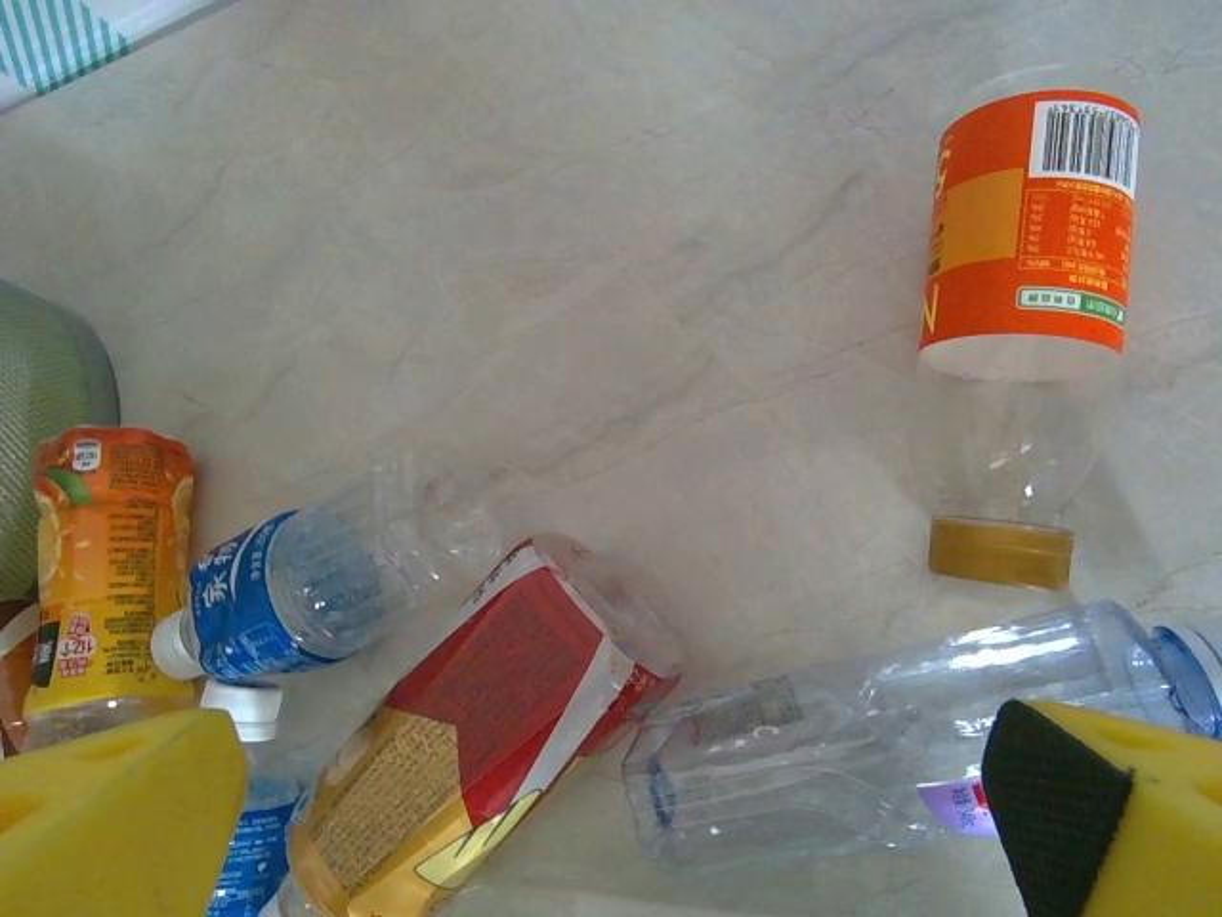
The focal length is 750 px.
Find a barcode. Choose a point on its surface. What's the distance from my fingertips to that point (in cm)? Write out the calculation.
Where the fingertips would meet: pixel (613, 744), depth ≈ 9.3 cm
Barcode: pixel (1083, 138), depth ≈ 21.8 cm
Ahead = object depth - fingertip depth = 21.8 - 9.3 = 12.5 cm
Right of the fingertips ≈ 14.0 cm
Down from the fingertips ≈ -13.0 cm
Total distance = √(ahead² + right² + down²) = √(12.5² + 14.0² + (-13.0)²) = 22.8 cm
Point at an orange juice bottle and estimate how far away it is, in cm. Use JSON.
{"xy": [111, 486], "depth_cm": 33.2}
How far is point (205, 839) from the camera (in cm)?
8.6
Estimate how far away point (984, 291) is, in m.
0.224
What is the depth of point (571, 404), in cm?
32.4
